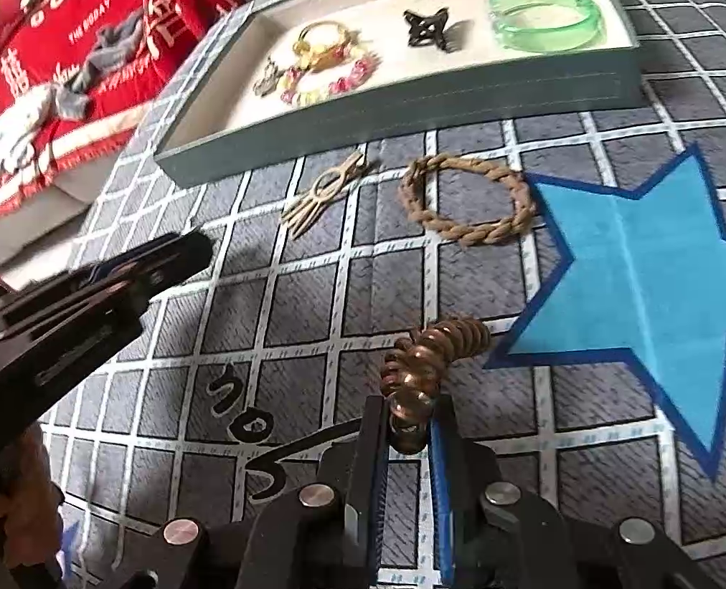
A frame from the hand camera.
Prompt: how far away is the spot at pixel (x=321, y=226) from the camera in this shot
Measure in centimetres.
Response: I'd say 21.2 cm.

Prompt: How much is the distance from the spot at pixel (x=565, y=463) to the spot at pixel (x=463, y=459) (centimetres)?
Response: approx 5.8 cm

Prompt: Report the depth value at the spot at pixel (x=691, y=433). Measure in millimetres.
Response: 105 mm.

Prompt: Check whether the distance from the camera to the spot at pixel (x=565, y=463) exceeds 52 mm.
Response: yes

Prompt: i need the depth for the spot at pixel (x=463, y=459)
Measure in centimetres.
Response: Depth: 8.5 cm.

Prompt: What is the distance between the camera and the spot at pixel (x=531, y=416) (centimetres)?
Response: It's 13.2 cm away.

